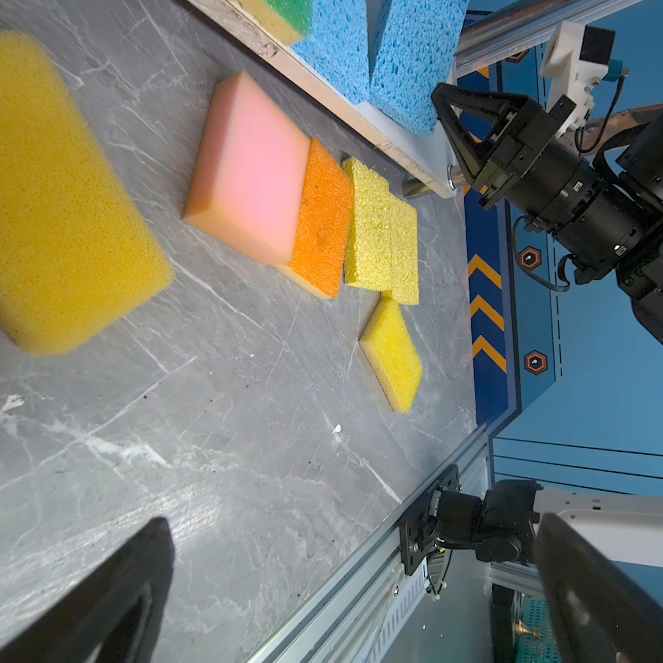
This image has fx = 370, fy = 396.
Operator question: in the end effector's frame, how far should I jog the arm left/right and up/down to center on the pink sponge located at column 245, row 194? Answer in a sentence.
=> The gripper should go 6.8cm to the left and 5.0cm up.
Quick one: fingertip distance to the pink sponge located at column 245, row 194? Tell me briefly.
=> roughly 20.9cm
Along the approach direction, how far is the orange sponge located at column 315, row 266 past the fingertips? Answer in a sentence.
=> I'd say 24.1cm.
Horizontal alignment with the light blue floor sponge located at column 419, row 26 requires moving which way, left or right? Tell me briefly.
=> From what I can see, right.
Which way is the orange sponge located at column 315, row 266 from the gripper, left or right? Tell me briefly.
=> Left, that's it.
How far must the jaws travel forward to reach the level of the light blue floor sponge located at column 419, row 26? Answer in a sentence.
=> I'd say 31.0cm.
